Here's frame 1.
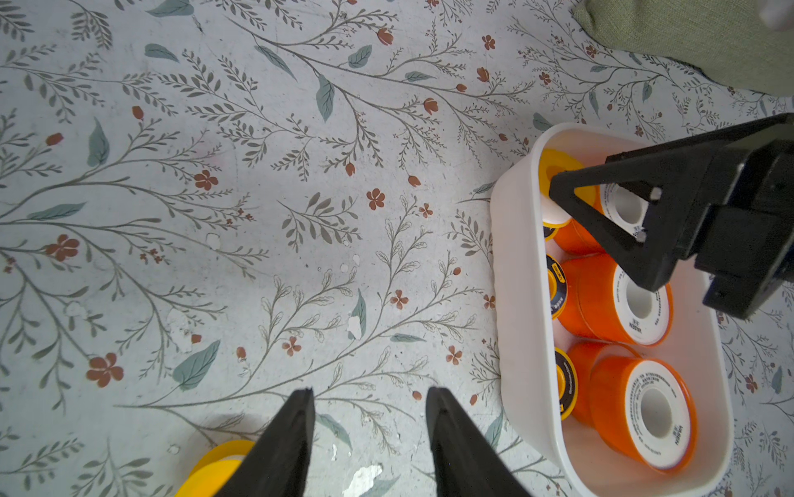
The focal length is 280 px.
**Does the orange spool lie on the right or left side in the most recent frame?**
right

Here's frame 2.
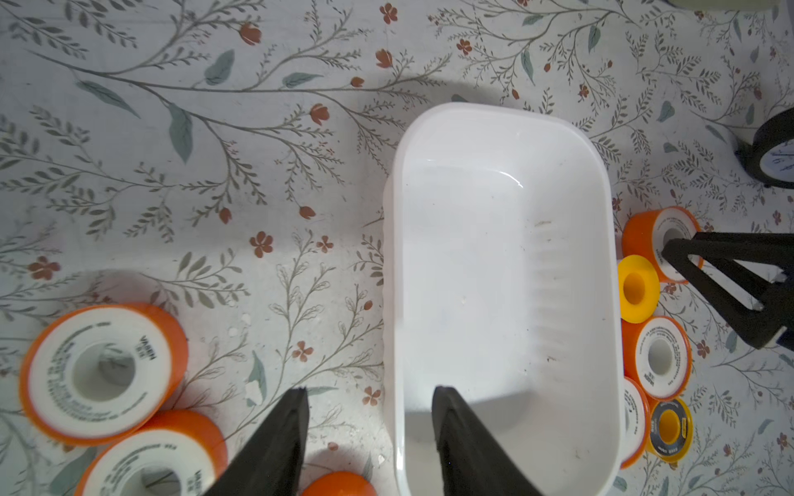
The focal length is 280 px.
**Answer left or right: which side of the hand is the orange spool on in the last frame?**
left

